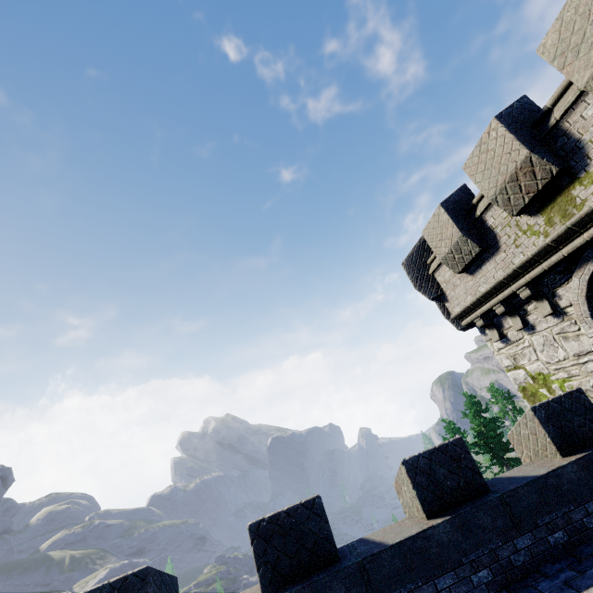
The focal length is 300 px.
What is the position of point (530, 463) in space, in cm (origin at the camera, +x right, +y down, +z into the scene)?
(481, 344, 609)

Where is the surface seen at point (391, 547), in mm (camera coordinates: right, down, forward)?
(1538, 4058, 4801)

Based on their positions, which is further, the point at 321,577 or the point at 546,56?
the point at 546,56

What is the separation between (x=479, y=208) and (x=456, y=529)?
7.31 metres

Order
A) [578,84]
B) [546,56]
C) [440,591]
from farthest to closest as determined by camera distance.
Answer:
[546,56]
[578,84]
[440,591]

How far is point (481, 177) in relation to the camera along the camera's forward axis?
23.3 feet

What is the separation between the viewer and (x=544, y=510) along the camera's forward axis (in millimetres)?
5086

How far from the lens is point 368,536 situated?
5527mm

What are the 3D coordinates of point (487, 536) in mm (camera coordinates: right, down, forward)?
(3161, 3972, 4898)

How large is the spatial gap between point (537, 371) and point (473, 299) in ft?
8.16

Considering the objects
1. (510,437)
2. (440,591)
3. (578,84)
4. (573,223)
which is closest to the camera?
(440,591)

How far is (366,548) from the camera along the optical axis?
501 centimetres

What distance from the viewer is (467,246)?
8.26 meters

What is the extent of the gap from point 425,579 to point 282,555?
7.49 ft

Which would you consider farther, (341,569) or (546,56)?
(546,56)

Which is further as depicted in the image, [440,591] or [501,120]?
[501,120]

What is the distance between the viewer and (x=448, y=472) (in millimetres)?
5551

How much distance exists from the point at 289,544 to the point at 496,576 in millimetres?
3293

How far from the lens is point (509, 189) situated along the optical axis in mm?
6594

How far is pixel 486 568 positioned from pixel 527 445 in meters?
2.86

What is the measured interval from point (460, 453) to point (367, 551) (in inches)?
96.8

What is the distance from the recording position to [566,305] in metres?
7.00

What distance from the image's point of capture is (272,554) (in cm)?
493
